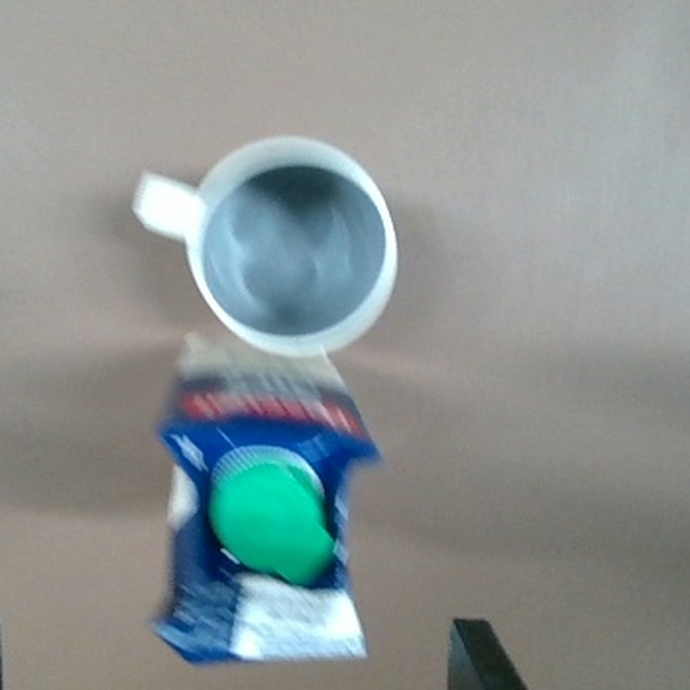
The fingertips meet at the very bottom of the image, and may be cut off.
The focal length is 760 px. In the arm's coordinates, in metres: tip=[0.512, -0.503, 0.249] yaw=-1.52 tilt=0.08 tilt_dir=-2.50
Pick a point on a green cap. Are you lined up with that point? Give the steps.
Green cap: at (264, 506)
Where the gripper would land: (229, 532)
Error right in the image ≈ 0.011 m
Error up in the image ≈ 0.008 m
Image right, in the arm's axes = (cos(yaw), sin(yaw)) = (cos(-1.52), sin(-1.52)) = (0.051, -0.999)
Image up, in the arm's axes = (-sin(yaw), cos(yaw)) = (0.999, 0.051)
Move = error right × image right + error up × image up = 0.011 × (0.051, -0.999) + 0.008 × (0.999, 0.051) = (0.009, -0.011) m
New position = tip + move = (0.512, -0.503) + (0.009, -0.011) = (0.521, -0.514) m
Distance to move = √(0.009² + (-0.011)²) = 0.014 m
Lined up (within 0.02 m)? 0.014 < 0.02, so yes
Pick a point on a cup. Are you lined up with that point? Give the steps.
Cup: at (287, 230)
Where the gripper would land: (229, 532)
Error right in the image ≈ 0.031 m
Error up in the image ≈ 0.098 m
Image right, in the arm's axes = (cos(yaw), sin(yaw)) = (cos(-1.52), sin(-1.52)) = (0.051, -0.999)
Image up, in the arm's axes = (-sin(yaw), cos(yaw)) = (0.999, 0.051)
Move = error right × image right + error up × image up = 0.031 × (0.051, -0.999) + 0.098 × (0.999, 0.051) = (0.099, -0.026) m
New position = tip + move = (0.512, -0.503) + (0.099, -0.026) = (0.611, -0.529) m
Distance to move = √(0.099² + (-0.026)²) = 0.102 m
Lined up (within 0.02 m)? 0.102 ≥ 0.02, so no
